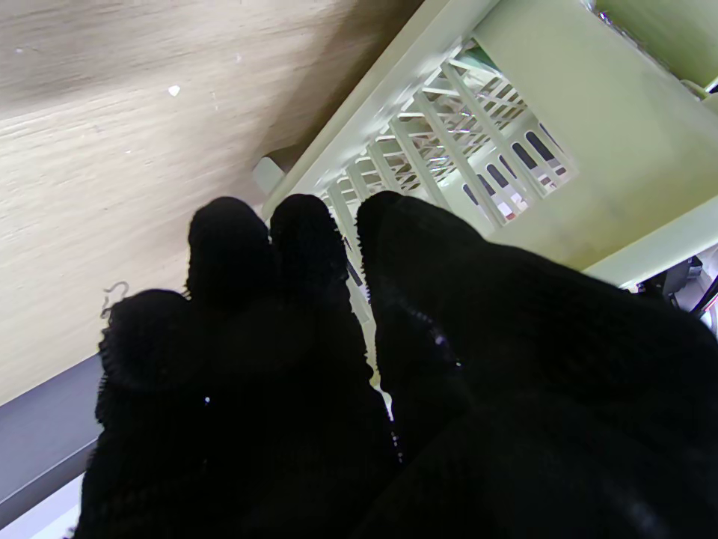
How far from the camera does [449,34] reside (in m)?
0.203

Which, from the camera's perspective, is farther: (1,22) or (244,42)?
(244,42)

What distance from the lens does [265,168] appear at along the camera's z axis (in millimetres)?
319

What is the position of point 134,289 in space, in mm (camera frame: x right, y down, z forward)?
(-214, 19, 375)

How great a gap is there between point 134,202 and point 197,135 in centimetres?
6.4

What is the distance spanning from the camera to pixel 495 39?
0.656 ft

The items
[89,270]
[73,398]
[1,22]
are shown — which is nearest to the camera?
[1,22]

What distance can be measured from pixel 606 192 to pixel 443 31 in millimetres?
108

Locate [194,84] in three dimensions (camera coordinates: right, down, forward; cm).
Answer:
(-8.6, -9.7, 20.6)

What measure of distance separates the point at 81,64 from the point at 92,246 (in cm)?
15.0

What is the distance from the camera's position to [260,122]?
0.273 metres

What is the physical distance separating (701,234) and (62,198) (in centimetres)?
28.8

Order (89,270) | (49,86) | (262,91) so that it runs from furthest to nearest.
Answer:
(89,270), (262,91), (49,86)

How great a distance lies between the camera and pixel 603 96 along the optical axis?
0.562 feet

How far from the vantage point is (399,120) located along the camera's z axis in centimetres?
25.0

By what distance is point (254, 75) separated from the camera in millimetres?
229

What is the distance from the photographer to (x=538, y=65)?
0.187m

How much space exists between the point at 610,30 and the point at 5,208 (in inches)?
11.59

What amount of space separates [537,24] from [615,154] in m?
0.073

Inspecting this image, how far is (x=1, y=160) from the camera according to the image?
0.555ft

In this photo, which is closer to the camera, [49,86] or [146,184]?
[49,86]

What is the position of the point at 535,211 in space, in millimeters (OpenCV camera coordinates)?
(78, -26, 187)

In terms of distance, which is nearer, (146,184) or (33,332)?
(146,184)
